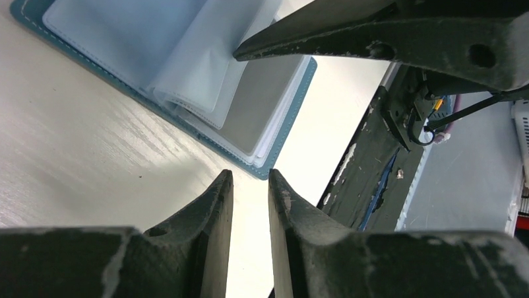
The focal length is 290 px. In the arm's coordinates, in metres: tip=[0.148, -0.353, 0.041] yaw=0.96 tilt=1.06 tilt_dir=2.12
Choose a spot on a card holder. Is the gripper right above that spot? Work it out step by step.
Card holder: pixel (22, 10)
Spot straight below the gripper: (218, 172)
Offset right in the image ≈ -0.097 m
Offset up in the image ≈ 0.072 m
Image right, in the arm's axes = (cos(yaw), sin(yaw)) = (cos(0.96), sin(0.96)) = (0.574, 0.819)
Image up, in the arm's axes = (-sin(yaw), cos(yaw)) = (-0.819, 0.574)
Move = offset right · image right + offset up · image up = -0.097 · (0.574, 0.819) + 0.072 · (-0.819, 0.574) = (-0.115, -0.038) m
New position = tip + move = (0.148, -0.353) + (-0.115, -0.038) = (0.033, -0.391) m
Length of the move = √((-0.115)² + (-0.038)²) = 0.121 m
Lined up (within 0.02 m)? 0.121 ≥ 0.02, so no
